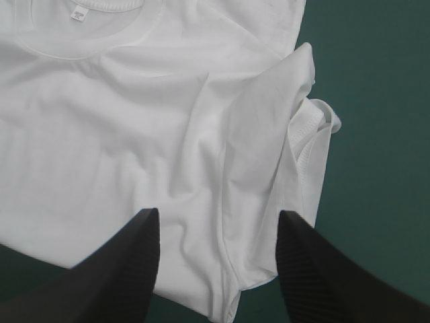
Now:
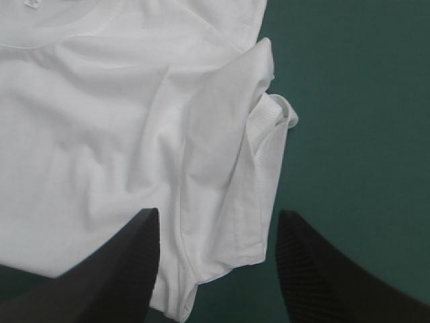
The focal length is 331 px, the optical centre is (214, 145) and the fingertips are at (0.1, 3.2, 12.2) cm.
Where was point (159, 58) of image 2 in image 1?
[199, 66]
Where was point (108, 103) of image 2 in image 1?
[151, 110]
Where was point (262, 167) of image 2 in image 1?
[304, 173]
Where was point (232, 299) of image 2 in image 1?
[276, 306]
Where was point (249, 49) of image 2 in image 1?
[289, 54]
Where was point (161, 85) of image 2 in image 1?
[201, 92]
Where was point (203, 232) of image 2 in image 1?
[246, 238]
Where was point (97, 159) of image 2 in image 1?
[141, 164]
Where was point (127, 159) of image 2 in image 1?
[170, 164]
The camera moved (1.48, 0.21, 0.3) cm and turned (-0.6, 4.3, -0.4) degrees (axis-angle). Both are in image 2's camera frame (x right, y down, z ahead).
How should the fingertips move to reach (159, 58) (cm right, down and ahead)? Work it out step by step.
Same point in image 1: (199, 66)
Lens distortion: small
Corrected for the turn = (199, 66) rotated by (0.6, -4.3, 0.4) degrees = (174, 62)
Shift in x = 174 - 159 = 15 px
Pixels from centre = 174 - 214 = -40 px
Depth = (focal length * move right - pixels from centre * move ahead) / shift = (331 * 1.48 - (-40) * 0.3) / 15 = (489.88 - (-12)) / 15 = 501.88 / 15 = 33.5 cm
Right of the camera = (x - centre x) * depth / focal length = (159 - 214) * 33.5 / 331 = -5.6 cm
Down from the camera = (y - centre y) * depth / focal length = (58 - 145) * 33.5 / 331 = -8.8 cm
From the fingertips = (right, down, depth) - fingertips = (-5.6, -8.8, 33.5) - (0.1, 3.2, 12.2) = (-5.7, -12.0, 21.3) cm
Is that point where the fingertips would close? no
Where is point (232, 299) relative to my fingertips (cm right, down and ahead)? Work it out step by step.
Same point in image 1: (276, 306)
Lens distortion: small
Corrected for the turn = (276, 306) rotated by (0.6, -4.3, 0.4) degrees = (249, 300)
Shift in x = 249 - 232 = 17 px
Pixels from centre = 249 - 214 = 35 px
Depth = (focal length * move right - pixels from centre * move ahead) / shift = (331 * 1.48 - 35 * 0.3) / 17 = (489.88 - 10.5) / 17 = 479.38 / 17 = 28.2 cm
Right of the camera ≈ 1.5 cm
Down from the camera ≈ 12.9 cm
From the fingertips = (right, down, depth) - fingertips = (1.5, 12.9, 28.2) - (0.1, 3.2, 12.2) = (1.4, 9.7, 16.0) cm
Is that point where the fingertips would close? no
